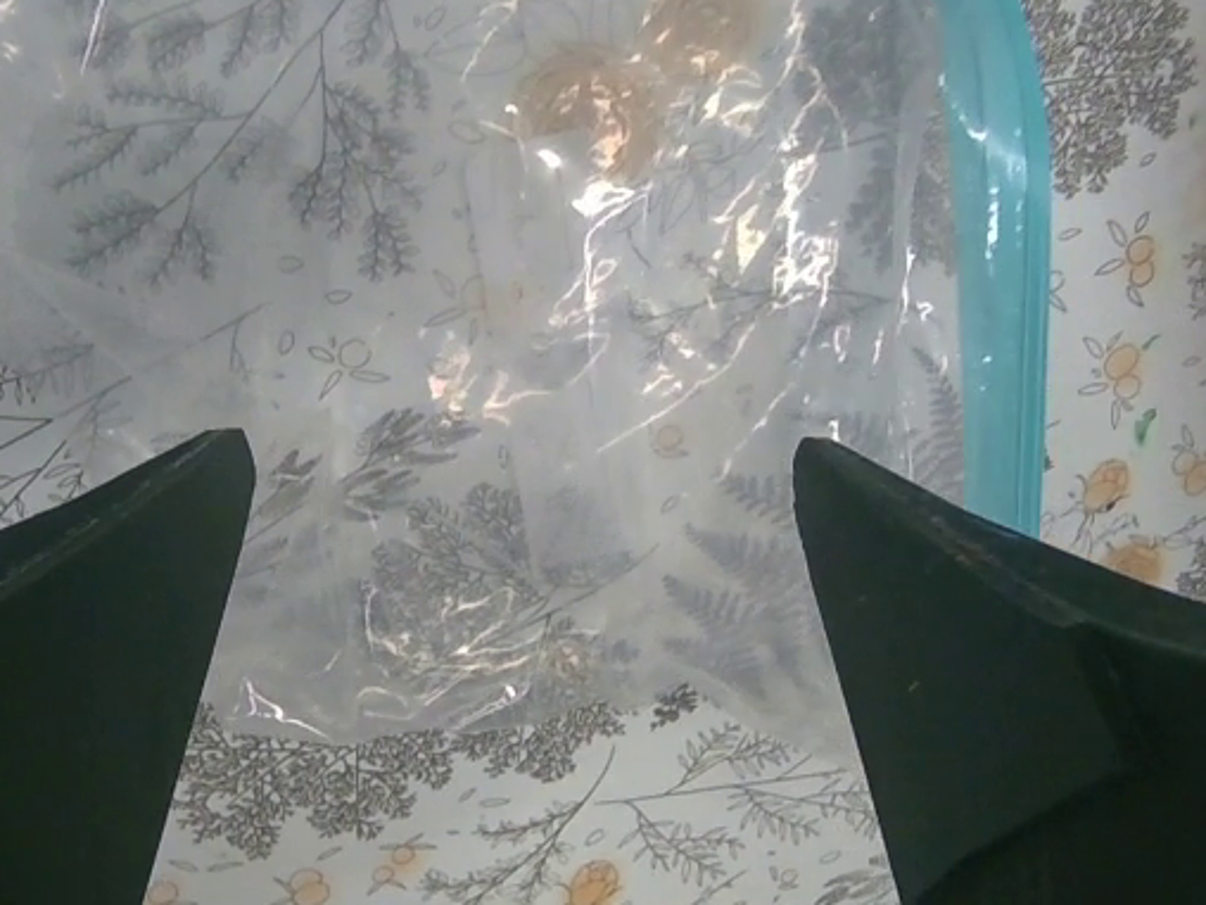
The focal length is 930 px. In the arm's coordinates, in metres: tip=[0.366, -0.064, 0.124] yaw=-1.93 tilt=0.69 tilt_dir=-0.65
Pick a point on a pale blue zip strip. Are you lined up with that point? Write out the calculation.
Pale blue zip strip: pixel (991, 86)
Going straight down, the gripper lands at: (433, 324)
Error right in the picture ≈ 0.141 m
Error up in the picture ≈ 0.063 m
Picture right, in the arm's axes = (cos(yaw), sin(yaw)) = (cos(-1.93), sin(-1.93)) = (-0.352, -0.936)
Picture up, in the arm's axes = (-sin(yaw), cos(yaw)) = (0.936, -0.352)
Move = error right * picture right + error up * picture up = 0.141 * (-0.352, -0.936) + 0.063 * (0.936, -0.352) = (0.009, -0.154) m
New position = tip + move = (0.366, -0.064) + (0.009, -0.154) = (0.375, -0.218) m
Distance to move = sqrt(0.009^2 + (-0.154)^2) = 0.154 m
Lined up (within 0.02 m)? 0.154 >= 0.02, so no
